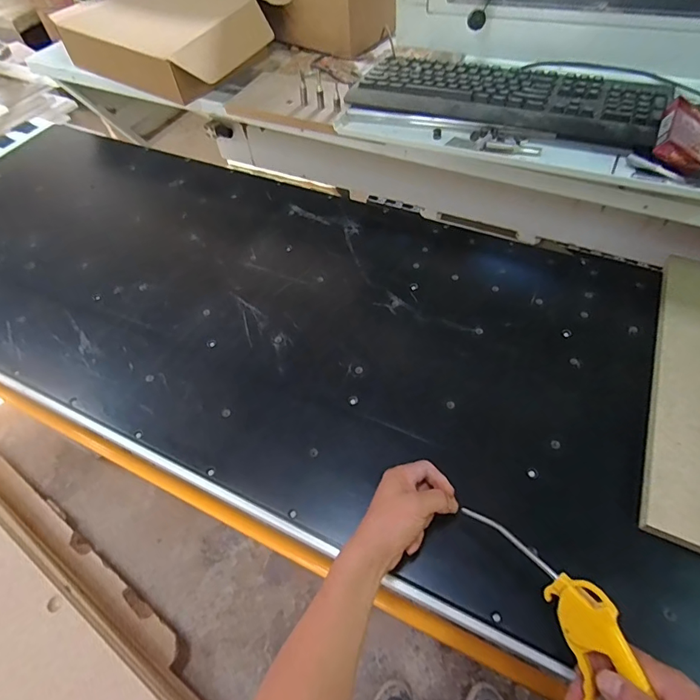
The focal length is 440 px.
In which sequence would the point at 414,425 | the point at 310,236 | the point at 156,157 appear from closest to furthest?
the point at 414,425, the point at 310,236, the point at 156,157

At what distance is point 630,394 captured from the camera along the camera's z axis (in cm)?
60.9

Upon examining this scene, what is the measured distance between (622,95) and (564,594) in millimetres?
649

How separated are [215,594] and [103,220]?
112.5 cm

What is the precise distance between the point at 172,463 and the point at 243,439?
3.90 inches

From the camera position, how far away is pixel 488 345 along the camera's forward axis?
674 mm

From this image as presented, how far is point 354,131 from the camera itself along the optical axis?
691 mm

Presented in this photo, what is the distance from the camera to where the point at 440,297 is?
0.739m

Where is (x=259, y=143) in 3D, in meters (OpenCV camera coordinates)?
(-0.268, -0.610, 1.284)

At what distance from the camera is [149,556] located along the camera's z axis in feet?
4.792

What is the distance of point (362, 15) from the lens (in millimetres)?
893

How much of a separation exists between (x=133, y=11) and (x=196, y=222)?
53.6cm

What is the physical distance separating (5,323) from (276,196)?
1.765 feet

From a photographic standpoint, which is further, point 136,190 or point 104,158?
point 104,158

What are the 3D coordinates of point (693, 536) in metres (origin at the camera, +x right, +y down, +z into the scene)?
(0.377, 0.204, 0.490)

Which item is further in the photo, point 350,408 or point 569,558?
point 350,408

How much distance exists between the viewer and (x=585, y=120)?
0.591 m

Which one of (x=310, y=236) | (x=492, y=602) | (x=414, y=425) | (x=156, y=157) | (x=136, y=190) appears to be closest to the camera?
(x=492, y=602)

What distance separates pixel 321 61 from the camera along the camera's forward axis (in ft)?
3.079

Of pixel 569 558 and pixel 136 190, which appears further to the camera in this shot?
pixel 136 190

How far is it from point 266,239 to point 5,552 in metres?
1.043

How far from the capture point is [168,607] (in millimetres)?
1369

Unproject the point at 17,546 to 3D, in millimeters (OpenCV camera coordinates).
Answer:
(-844, 497, 1145)
